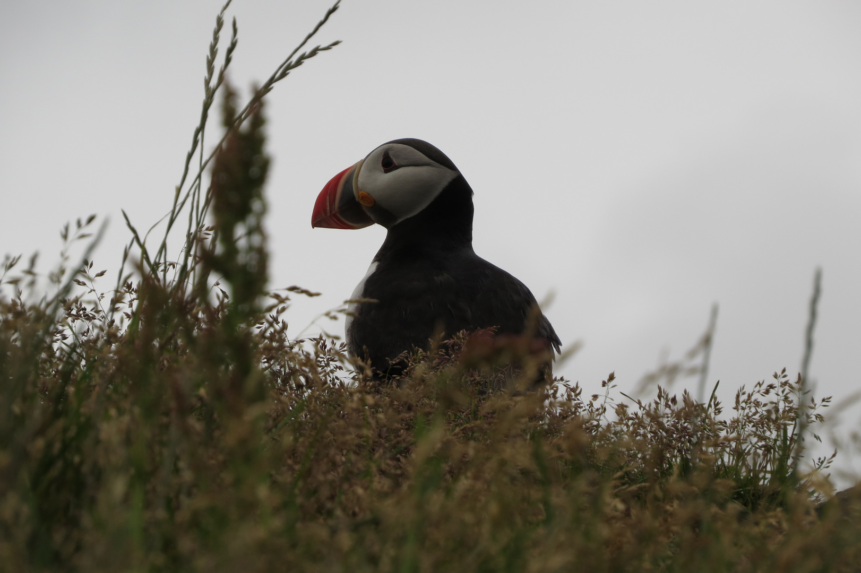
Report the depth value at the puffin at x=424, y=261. The depth is 636 mm.
